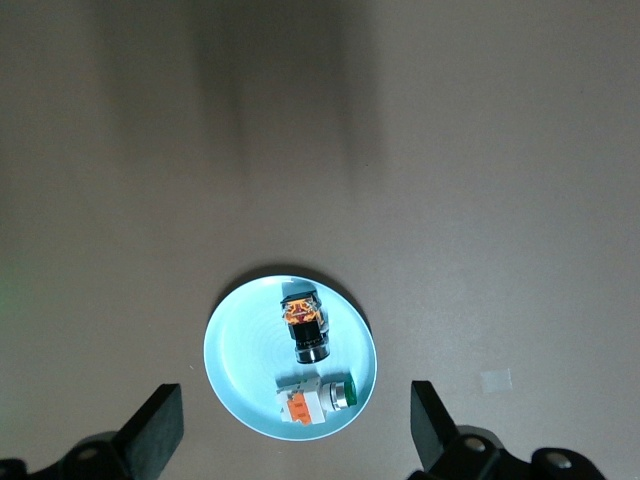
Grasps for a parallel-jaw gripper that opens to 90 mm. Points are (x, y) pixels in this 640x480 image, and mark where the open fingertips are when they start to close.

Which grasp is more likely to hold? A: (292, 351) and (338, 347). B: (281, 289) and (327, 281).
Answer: A

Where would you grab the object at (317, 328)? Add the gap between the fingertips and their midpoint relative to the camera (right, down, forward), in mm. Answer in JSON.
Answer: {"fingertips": [[284, 328], [336, 315]], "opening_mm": 58, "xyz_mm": [-14, 80, 399]}

